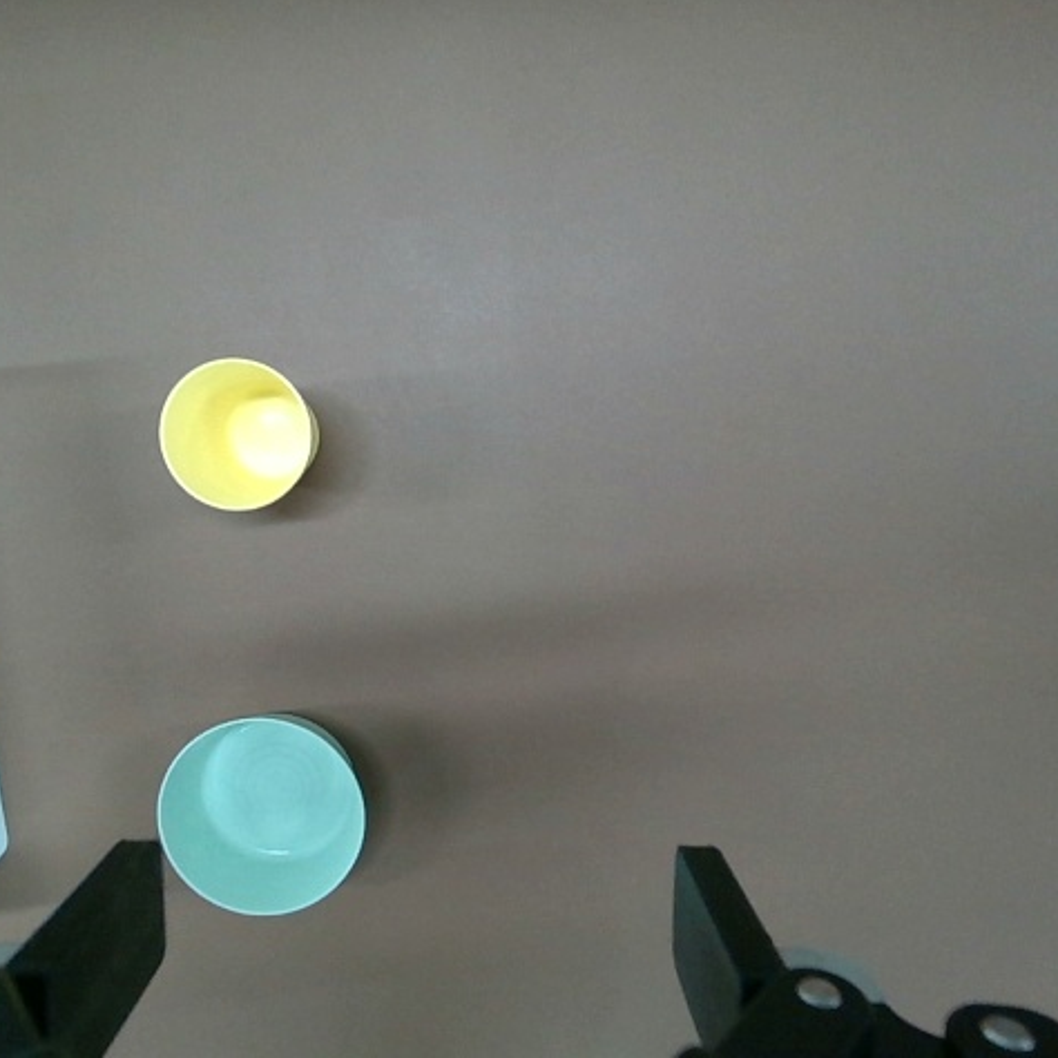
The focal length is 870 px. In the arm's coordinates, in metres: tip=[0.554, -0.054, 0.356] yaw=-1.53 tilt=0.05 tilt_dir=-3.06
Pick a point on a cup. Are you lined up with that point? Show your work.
Cup: pixel (235, 422)
Spot straight below the gripper: (460, 552)
Offset right in the picture ≈ -0.132 m
Offset up in the picture ≈ 0.080 m
Picture right, in the arm's axes = (cos(yaw), sin(yaw)) = (cos(-1.53), sin(-1.53)) = (0.041, -0.999)
Picture up, in the arm's axes = (-sin(yaw), cos(yaw)) = (0.999, 0.041)
Move = offset right * picture right + offset up * picture up = -0.132 * (0.041, -0.999) + 0.080 * (0.999, 0.041) = (0.075, 0.135) m
New position = tip + move = (0.554, -0.054) + (0.075, 0.135) = (0.629, 0.081) m
Distance to move = sqrt(0.075^2 + 0.135^2) = 0.154 m
Lined up (within 0.02 m)? 0.154 >= 0.02, so no
